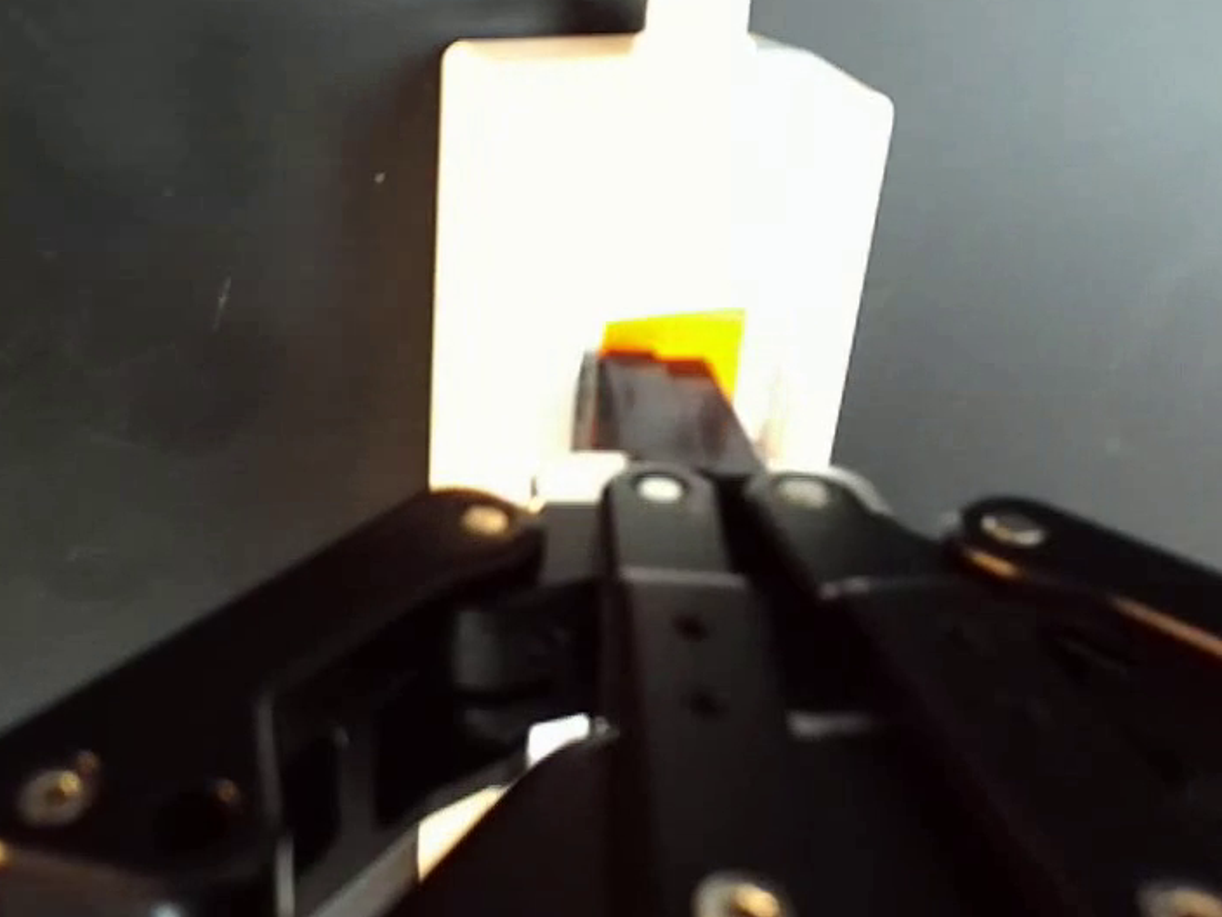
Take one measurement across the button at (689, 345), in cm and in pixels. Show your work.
Real span ≈ 1.9 cm
Edge pixels: (605, 332), (738, 353)
Span in the image = √((738 − 605)² + (353 − 332)²) = 135 px
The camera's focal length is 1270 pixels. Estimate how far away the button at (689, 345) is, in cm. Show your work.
Distance = focal length × real span / span in the image = 1270 × 1.9 / 135 = 17.9 cm
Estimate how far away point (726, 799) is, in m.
0.077
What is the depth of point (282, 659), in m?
0.099
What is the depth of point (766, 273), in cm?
17.4
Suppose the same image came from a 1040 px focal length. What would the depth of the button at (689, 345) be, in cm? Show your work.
Distance = focal length × real span / span in the image = 1040 × 1.9 / 135 = 14.6 cm
